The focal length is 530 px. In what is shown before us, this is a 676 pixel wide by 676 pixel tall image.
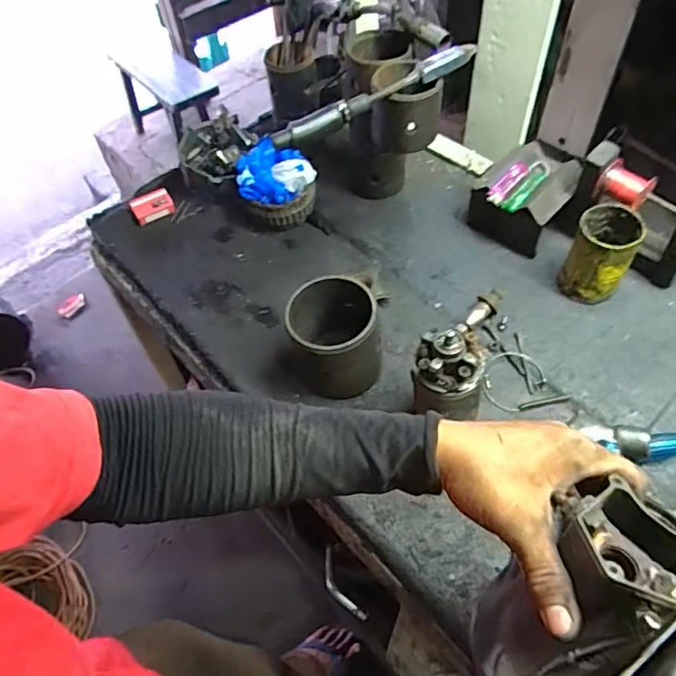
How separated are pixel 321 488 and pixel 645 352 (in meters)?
0.531

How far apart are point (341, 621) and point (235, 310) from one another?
88.0cm

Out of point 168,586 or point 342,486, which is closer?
point 342,486

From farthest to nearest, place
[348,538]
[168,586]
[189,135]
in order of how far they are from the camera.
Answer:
[168,586], [189,135], [348,538]

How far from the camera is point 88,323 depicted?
6.499 ft

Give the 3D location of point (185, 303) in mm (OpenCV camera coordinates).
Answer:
(-237, -54, 824)

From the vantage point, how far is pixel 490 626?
382 mm

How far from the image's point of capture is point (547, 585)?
30.3cm

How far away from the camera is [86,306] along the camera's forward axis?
6.578ft

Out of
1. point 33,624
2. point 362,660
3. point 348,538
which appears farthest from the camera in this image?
point 362,660

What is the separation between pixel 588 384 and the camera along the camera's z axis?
66.3 cm

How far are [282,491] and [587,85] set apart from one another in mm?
1206

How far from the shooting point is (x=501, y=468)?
0.331m

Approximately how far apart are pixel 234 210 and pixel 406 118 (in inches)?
14.36

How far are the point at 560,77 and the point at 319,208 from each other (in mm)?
703

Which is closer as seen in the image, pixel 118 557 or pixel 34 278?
pixel 118 557

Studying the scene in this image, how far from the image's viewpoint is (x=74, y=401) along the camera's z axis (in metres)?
0.329

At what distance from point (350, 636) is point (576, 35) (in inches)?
56.26

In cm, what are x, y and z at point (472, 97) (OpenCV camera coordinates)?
(25.8, -46.3, 102.1)

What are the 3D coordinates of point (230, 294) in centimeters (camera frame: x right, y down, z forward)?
(-16.7, -6.8, 82.2)

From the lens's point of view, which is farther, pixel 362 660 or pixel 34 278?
pixel 34 278

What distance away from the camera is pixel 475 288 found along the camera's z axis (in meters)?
0.766

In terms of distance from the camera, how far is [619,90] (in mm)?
2361
